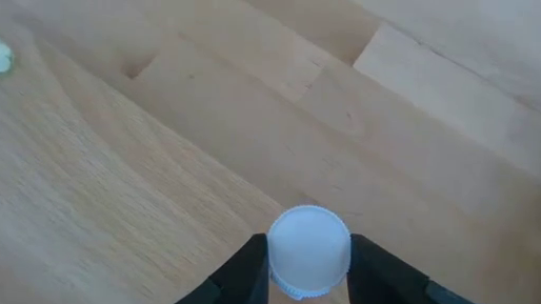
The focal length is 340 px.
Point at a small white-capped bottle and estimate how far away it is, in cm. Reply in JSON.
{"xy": [307, 250], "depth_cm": 9.9}
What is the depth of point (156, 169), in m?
0.16
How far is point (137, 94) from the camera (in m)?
0.22
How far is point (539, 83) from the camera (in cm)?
21.9
